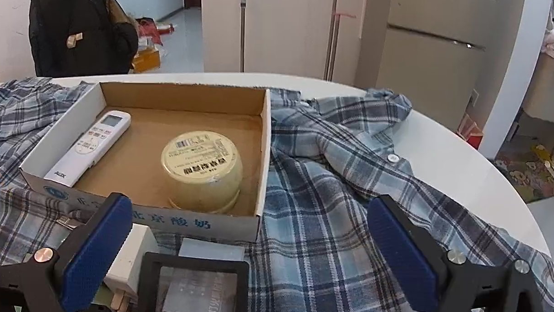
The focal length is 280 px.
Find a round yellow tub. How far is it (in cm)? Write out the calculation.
Position in the image: (201, 173)
Edge pixels: (165, 171), (242, 171)
Span in the image = 242 - 165 = 77 px
Physical span: about 6.3 cm
Distance from the camera = focal length * physical span / span in the image = 280 * 6.3 / 77 = 22.9 cm
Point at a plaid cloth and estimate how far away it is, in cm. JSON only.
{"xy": [340, 221], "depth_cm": 22.3}
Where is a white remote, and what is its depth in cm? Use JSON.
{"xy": [90, 145], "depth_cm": 27.7}
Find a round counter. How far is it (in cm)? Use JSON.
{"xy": [477, 175], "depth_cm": 27.0}
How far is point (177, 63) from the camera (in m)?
2.404
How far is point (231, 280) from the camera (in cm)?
15.8
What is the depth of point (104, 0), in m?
1.238
